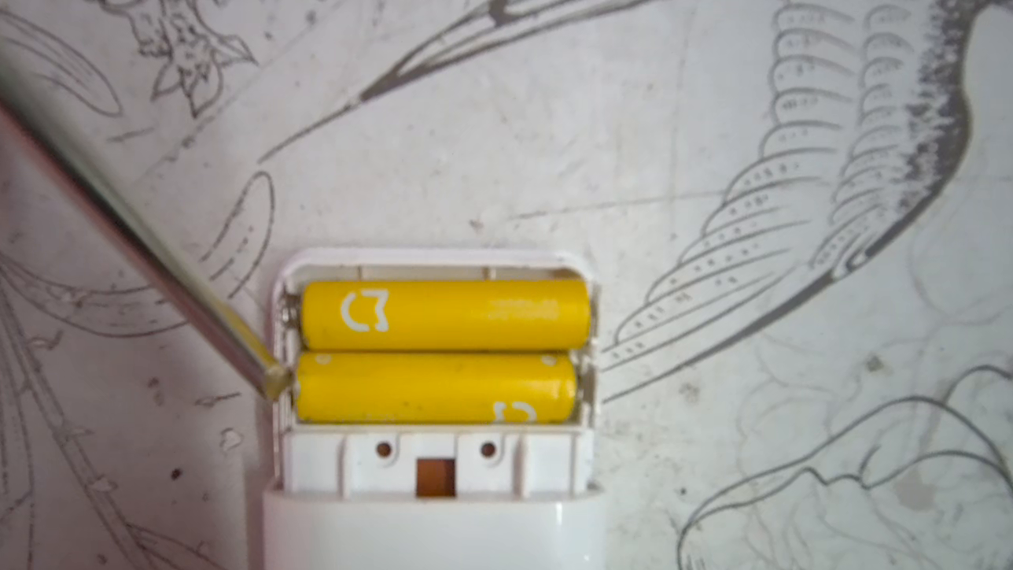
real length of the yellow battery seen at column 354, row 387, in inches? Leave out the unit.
1.7
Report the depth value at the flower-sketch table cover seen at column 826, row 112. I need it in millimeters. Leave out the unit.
92
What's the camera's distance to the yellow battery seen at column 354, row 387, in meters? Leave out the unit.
0.079
